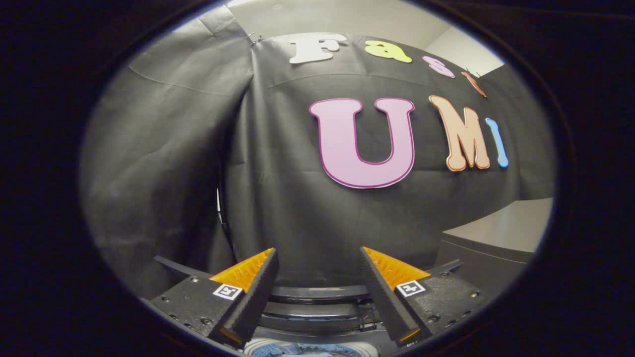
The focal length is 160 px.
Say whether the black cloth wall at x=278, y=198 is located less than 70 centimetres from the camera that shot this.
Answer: Yep.
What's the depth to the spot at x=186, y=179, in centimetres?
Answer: 27.6 centimetres from the camera.
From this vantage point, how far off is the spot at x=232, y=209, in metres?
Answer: Somewhere near 0.402 metres.
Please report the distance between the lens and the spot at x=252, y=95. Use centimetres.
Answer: Maybe 43.4 centimetres.
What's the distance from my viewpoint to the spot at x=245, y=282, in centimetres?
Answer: 7.7 centimetres.
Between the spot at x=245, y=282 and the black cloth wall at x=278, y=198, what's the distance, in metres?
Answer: 0.364 metres
